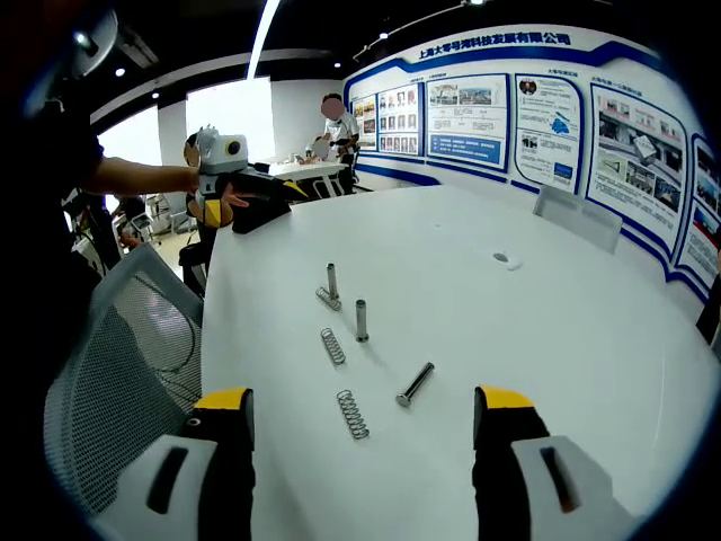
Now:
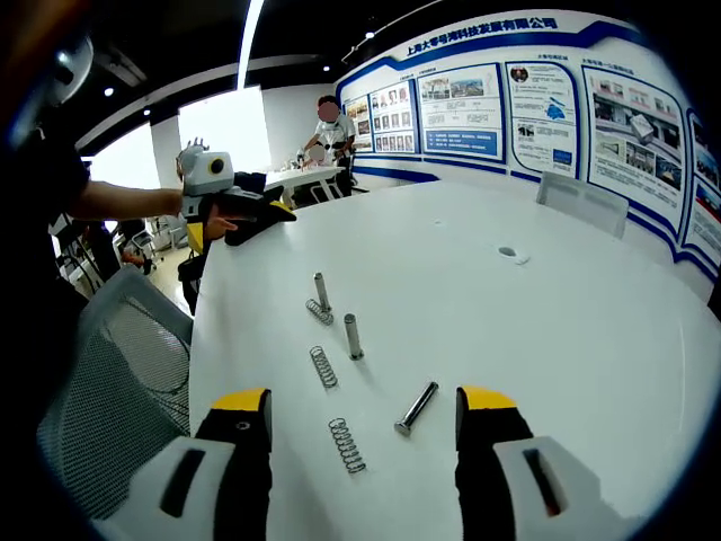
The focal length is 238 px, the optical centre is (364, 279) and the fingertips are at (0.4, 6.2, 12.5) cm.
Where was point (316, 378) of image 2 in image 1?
[325, 355]
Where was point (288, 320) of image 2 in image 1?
[299, 304]
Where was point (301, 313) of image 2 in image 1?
[311, 299]
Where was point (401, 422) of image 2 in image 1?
[402, 394]
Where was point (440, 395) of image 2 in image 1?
[436, 374]
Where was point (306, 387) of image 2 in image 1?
[316, 364]
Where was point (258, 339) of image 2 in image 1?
[270, 320]
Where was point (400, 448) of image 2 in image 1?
[401, 417]
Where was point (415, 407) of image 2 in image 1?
[414, 382]
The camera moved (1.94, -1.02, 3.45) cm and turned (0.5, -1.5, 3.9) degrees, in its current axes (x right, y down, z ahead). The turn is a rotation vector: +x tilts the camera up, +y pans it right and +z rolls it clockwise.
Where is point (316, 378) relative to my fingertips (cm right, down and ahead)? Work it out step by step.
In image 1: (325, 355)
Lens distortion: too large to triangulate
Estimated depth ~ 23.8 cm
Right of the camera ~ -5.2 cm
Down from the camera ~ 10.7 cm
Offset = (right, down, depth) - fingertips = (-5.2, 10.7, 23.8) - (0.4, 6.2, 12.5) = (-5.6, 4.5, 11.3) cm
Between the fingers? no
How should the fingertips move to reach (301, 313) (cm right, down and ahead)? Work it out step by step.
In image 1: (311, 299)
Lens distortion: too large to triangulate
Estimated depth ~ 33.4 cm
Right of the camera ~ -9.2 cm
Down from the camera ~ 5.0 cm
Offset = (right, down, depth) - fingertips = (-9.2, 5.0, 33.4) - (0.4, 6.2, 12.5) = (-9.6, -1.2, 20.9) cm
Between the fingers? no
